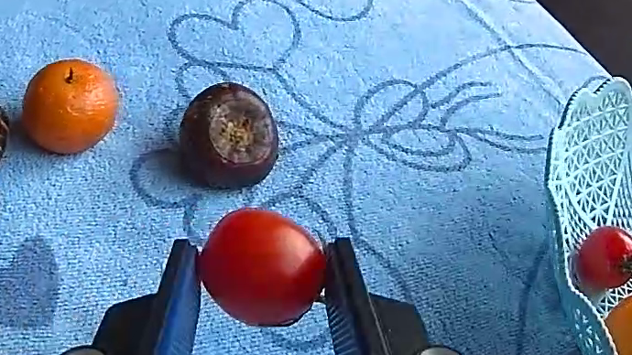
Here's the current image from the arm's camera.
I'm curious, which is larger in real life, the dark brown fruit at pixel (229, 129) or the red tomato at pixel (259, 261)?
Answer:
The dark brown fruit
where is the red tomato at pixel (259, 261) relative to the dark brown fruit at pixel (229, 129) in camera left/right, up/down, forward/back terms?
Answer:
0.012m right / 0.024m down / 0.109m back
